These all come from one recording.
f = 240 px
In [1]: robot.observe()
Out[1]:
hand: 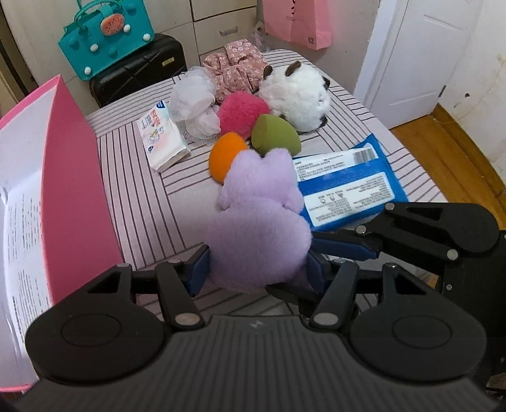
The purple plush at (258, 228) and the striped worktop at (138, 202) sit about 148 mm from each other.
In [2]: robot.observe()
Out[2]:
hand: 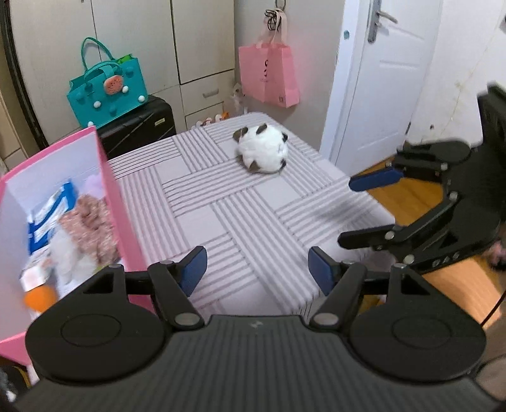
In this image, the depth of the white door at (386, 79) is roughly 890 mm.
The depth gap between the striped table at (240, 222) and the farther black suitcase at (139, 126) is 475 mm.
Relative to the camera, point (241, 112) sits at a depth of 1215 mm.
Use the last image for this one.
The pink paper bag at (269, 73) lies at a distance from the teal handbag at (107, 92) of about 643 mm.
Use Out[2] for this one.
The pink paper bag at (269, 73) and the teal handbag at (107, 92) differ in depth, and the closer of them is the teal handbag.
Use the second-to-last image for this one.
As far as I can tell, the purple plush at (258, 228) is 125 mm from the camera.
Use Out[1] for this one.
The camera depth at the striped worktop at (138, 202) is 215 mm.
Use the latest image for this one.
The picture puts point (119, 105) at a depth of 726 mm.
